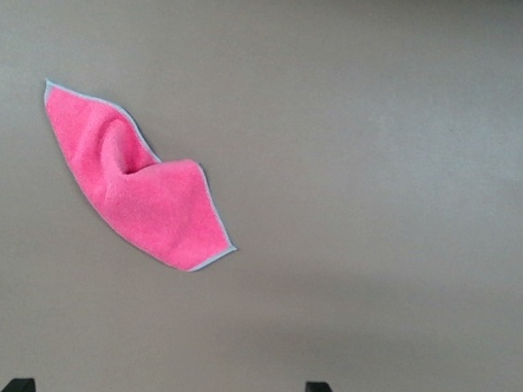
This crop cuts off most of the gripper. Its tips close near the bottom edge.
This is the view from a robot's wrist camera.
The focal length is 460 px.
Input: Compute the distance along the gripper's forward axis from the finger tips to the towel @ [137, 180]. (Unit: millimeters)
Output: Around 383 mm to go.
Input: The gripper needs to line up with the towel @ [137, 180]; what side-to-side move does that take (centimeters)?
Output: About 6.4 cm left, I think.
